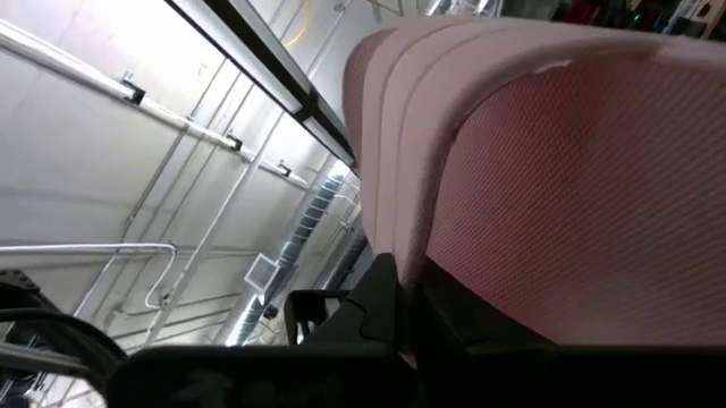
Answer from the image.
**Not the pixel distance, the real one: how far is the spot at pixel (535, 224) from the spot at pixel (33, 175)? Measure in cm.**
240.2 cm

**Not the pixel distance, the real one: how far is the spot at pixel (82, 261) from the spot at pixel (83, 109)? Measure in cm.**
98.7 cm

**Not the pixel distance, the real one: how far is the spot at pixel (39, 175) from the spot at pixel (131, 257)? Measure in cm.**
93.6 cm

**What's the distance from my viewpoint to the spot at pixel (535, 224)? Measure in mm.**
136 mm

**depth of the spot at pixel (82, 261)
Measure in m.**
2.269 m

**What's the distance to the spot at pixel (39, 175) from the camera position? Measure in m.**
1.833 m

